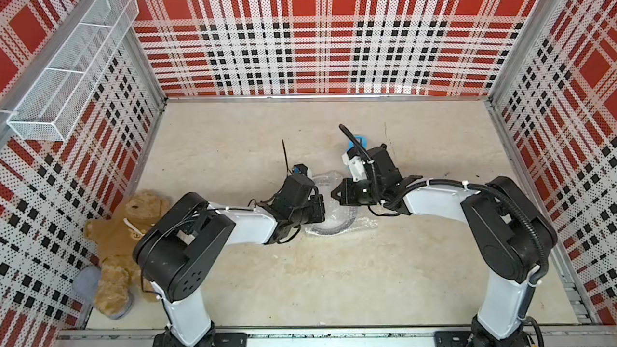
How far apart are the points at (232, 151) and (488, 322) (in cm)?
78.2
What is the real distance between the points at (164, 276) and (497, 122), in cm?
113.2
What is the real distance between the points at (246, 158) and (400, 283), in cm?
55.7
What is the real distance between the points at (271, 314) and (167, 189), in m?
0.456
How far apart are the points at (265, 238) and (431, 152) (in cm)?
64.4
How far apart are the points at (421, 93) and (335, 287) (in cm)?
74.4
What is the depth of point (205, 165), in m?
1.073
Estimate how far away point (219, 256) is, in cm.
52.0
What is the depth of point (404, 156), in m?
1.083
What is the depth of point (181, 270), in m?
0.473
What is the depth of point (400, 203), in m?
0.711
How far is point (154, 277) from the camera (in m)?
0.481
